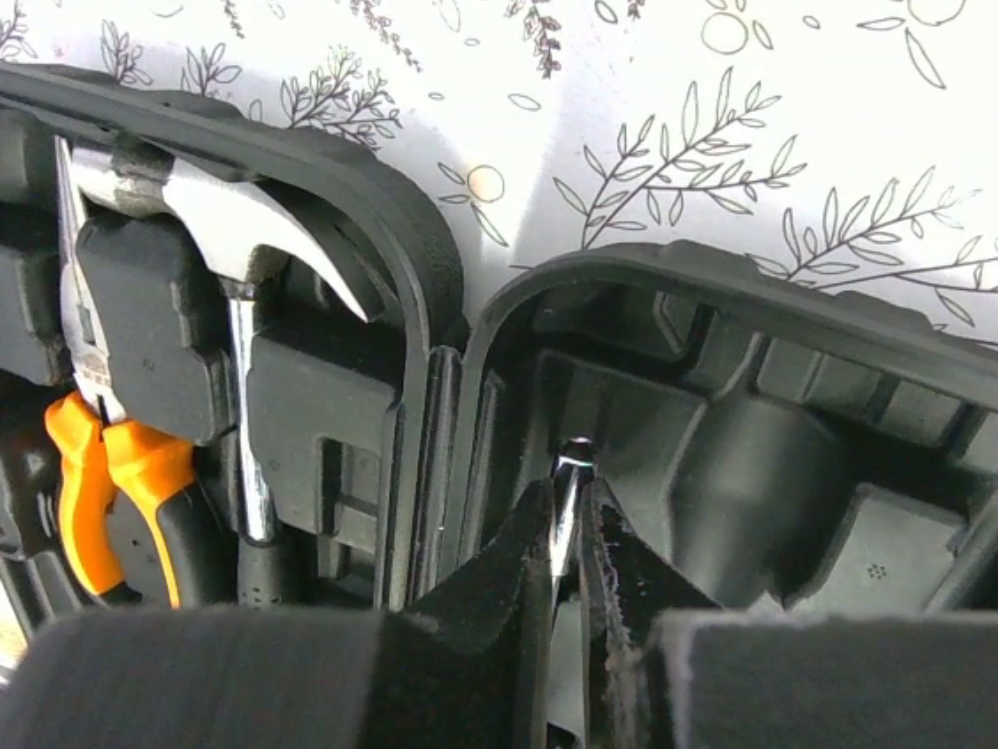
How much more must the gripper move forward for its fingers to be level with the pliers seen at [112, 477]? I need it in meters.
0.019 m.

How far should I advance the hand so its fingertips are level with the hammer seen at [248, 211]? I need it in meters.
0.029 m.

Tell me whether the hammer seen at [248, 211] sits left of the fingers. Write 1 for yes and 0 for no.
1

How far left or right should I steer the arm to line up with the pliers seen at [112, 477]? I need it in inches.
4.7 in to the left.

